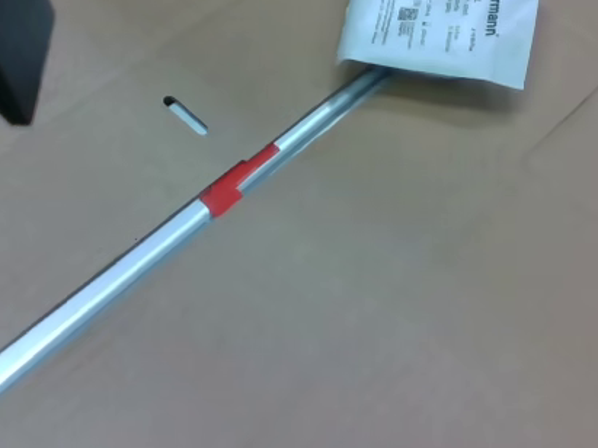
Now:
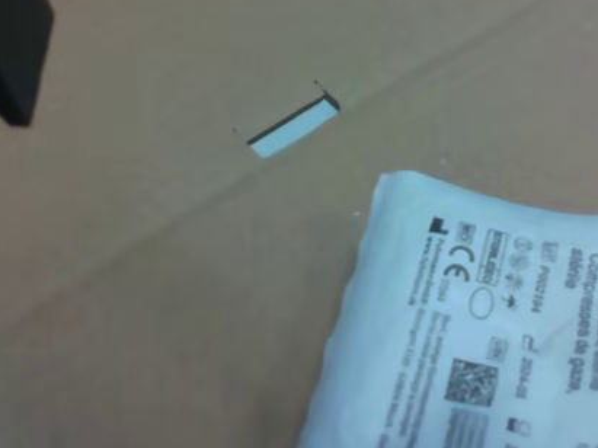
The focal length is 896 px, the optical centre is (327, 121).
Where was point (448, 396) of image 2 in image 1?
[399, 18]
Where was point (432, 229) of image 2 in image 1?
out of view
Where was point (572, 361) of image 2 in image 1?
[447, 3]
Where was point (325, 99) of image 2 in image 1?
out of view
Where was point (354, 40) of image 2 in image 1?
out of view
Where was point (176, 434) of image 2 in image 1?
[283, 57]
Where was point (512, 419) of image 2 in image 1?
[424, 22]
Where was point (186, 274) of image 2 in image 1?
[273, 0]
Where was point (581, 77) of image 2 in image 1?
out of view
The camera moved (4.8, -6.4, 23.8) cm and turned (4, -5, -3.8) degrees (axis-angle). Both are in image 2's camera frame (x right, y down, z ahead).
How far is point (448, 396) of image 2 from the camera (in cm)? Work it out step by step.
Match in image 1: (399, 18)
Lens distortion: small
Without the rotation = (399, 18) rotated by (-4, 5, 3.8) degrees = (482, 88)
Shift in y = 88 − 396 = -308 px
Pixels from centre = 88 − 121 = -33 px
Depth = (focal length × move down − pixels from centre × move ahead) / shift = (896 × (-6.4) − (-33) × 23.8) / (-308) = (-5734.4 − (-785.4)) / (-308) = -4949 / (-308) = 16.1 cm
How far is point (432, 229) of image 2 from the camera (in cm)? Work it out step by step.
Match in image 1: out of view, so can't triangulate
Depth by eye ≈ 18.3 cm
